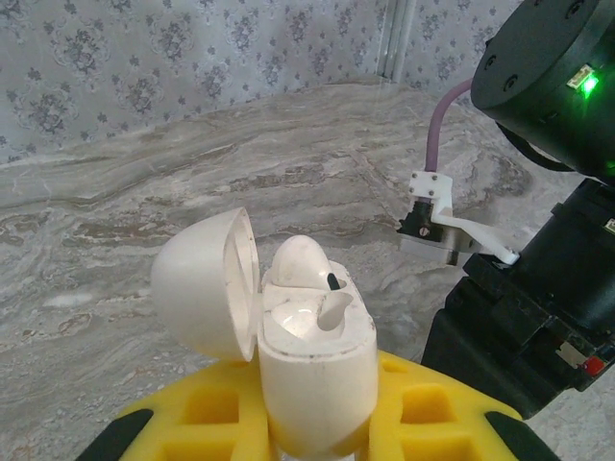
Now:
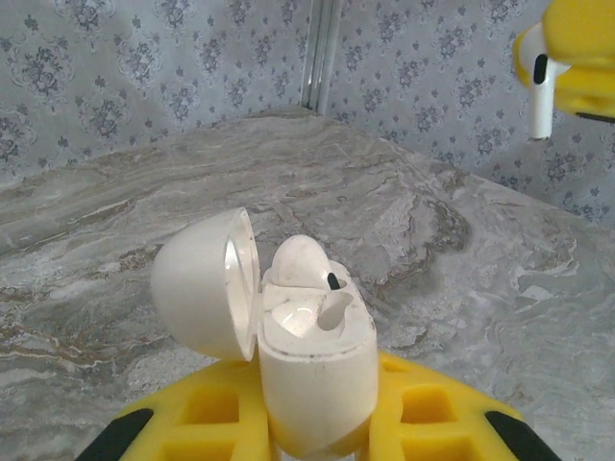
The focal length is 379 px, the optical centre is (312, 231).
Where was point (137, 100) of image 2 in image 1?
[238, 66]
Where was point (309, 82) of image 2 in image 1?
[386, 52]
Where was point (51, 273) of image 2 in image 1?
[182, 189]
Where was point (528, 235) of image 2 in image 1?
hidden
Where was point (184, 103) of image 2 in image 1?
[274, 70]
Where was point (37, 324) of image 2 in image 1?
[177, 220]
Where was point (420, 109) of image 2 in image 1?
hidden
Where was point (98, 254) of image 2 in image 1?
[214, 180]
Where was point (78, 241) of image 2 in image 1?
[198, 170]
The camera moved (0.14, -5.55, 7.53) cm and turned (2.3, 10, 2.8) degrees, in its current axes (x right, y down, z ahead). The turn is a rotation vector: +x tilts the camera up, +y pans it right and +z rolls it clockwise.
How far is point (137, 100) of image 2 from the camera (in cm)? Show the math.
Match in image 1: (238, 66)
Lens distortion: small
Corrected for the turn = (238, 66) rotated by (-2.3, -10, -2.8) degrees = (160, 81)
Shift in x = 160 - 137 = 23 px
Pixels from centre = 160 - 312 = -152 px
Depth = (focal length * move right - pixels from centre * move ahead) / shift = (379 * 0.14 - (-152) * 7.53) / 23 = (53.06 - (-1144.56)) / 23 = 1197.62 / 23 = 52.1 cm
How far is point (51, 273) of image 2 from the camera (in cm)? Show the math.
Match in image 1: (182, 189)
Lens distortion: small
Corrected for the turn = (182, 189) rotated by (-2.3, -10, -2.8) degrees = (101, 210)
Shift in y = 210 - 273 = -63 px
Pixels from centre = 210 - 231 = -21 px
Depth = (focal length * move down - pixels from centre * move ahead) / shift = (379 * (-5.55) - (-21) * 7.53) / (-63) = (-2103.45 - (-158.13)) / (-63) = -1945.32 / (-63) = 30.9 cm
